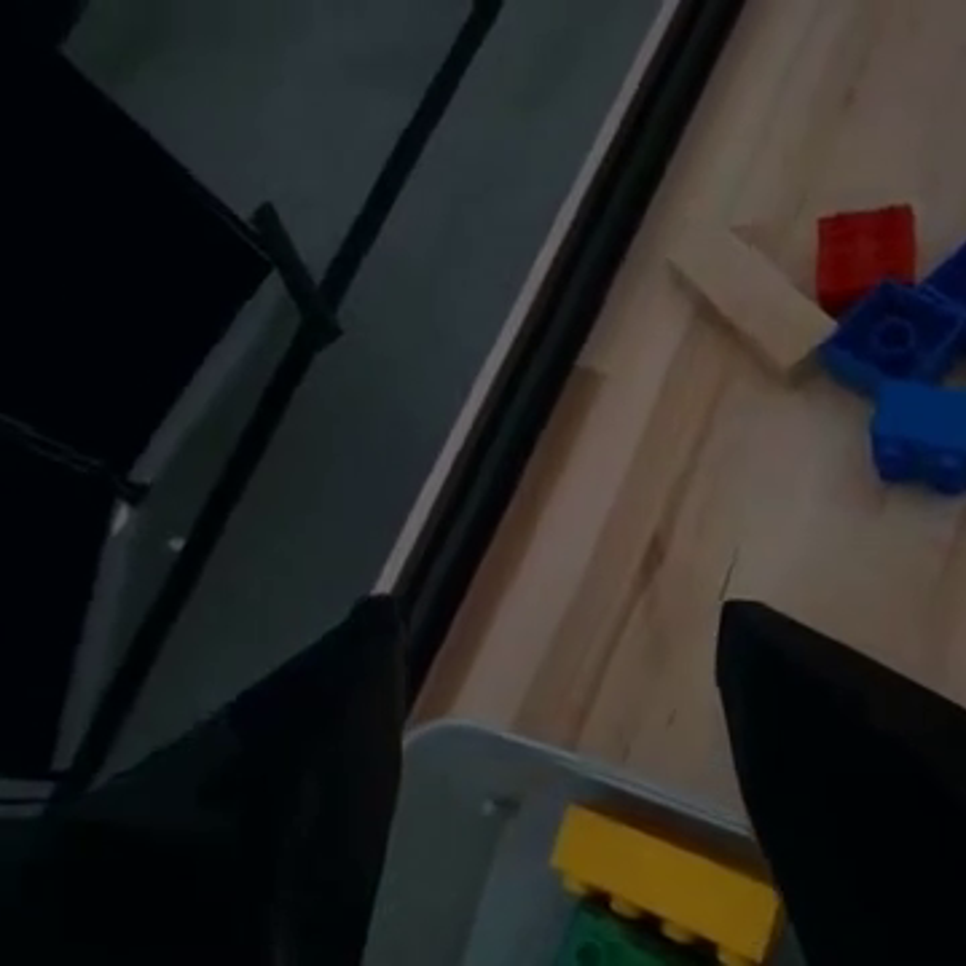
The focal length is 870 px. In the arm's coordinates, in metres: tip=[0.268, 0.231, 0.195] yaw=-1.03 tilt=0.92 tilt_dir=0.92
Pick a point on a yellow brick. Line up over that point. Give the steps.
Yellow brick: pixel (717, 902)
Going straight down, the gripper lands at: (813, 819)
Error right in the picture ≈ -0.023 m
Error up in the picture ≈ -0.025 m
Picture right, in the arm's axes = (cos(yaw), sin(yaw)) = (cos(-1.03), sin(-1.03)) = (0.515, -0.857)
Picture up, in the arm's axes = (-sin(yaw), cos(yaw)) = (0.857, 0.515)
Move = error right × picture right + error up × picture up = -0.023 × (0.515, -0.857) + (-0.025) × (0.857, 0.515) = (-0.033, 0.007) m
Target = tip + move = (0.268, 0.231) + (-0.033, 0.007) = (0.235, 0.238) m
Distance to move = √((-0.033)² + 0.007²) = 0.034 m
Already lined up (within 0.02 m)? 0.034 ≥ 0.02, so no
